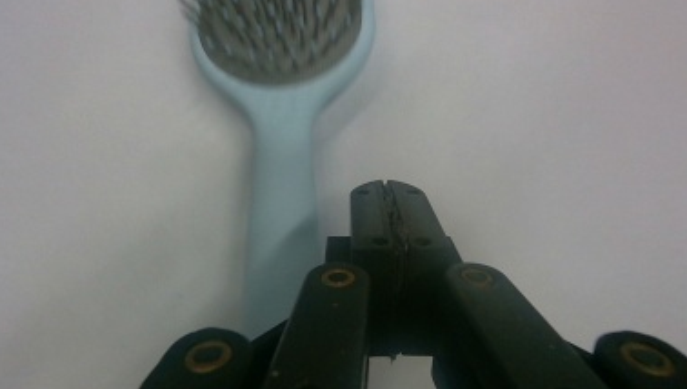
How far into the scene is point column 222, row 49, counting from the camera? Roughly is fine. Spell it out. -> one hundred thirty-four millimetres
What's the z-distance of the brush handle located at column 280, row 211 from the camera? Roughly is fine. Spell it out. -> one hundred eleven millimetres
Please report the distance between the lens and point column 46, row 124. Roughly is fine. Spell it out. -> one hundred sixty-three millimetres
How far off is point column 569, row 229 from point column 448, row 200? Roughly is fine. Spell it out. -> forty-eight millimetres
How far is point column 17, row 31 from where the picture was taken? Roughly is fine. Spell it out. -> one hundred seventy-four millimetres
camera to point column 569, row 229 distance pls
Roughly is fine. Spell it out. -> one hundred fifty-one millimetres
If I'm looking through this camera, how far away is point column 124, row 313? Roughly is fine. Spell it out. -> one hundred forty-four millimetres
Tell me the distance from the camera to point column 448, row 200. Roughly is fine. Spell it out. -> one hundred fifty-four millimetres
